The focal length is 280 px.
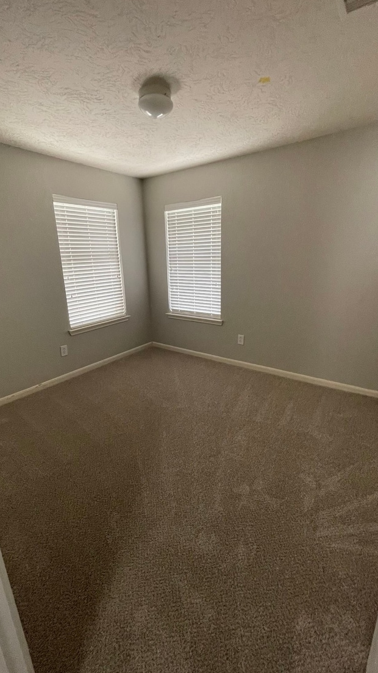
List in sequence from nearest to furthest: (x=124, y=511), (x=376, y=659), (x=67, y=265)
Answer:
(x=376, y=659)
(x=124, y=511)
(x=67, y=265)

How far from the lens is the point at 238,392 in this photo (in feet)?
9.44

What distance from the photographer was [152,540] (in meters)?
1.42

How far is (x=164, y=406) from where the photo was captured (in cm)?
267

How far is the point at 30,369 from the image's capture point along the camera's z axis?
295 cm

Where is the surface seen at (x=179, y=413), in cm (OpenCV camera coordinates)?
(-9, 70, 255)

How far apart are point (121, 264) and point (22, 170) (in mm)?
1441

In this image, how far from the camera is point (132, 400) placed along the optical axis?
2782 mm

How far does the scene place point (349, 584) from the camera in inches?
48.1

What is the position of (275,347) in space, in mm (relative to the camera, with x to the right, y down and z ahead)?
(1011, 129, 3222)

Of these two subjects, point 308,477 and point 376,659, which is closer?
point 376,659

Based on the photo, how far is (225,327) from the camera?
3.55 metres

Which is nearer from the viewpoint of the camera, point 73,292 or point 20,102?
point 20,102

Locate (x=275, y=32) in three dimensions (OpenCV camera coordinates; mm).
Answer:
(418, -1460, 1320)

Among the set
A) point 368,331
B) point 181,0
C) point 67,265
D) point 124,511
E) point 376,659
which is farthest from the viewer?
point 67,265

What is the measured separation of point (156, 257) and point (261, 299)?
5.61ft

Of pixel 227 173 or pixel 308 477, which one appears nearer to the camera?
pixel 308 477

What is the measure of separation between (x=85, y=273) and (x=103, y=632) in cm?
312

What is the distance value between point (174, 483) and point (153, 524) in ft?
0.98

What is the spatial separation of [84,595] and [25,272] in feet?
8.74

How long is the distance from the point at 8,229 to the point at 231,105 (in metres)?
2.22

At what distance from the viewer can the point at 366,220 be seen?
2.47 metres

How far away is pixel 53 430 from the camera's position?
2339 mm
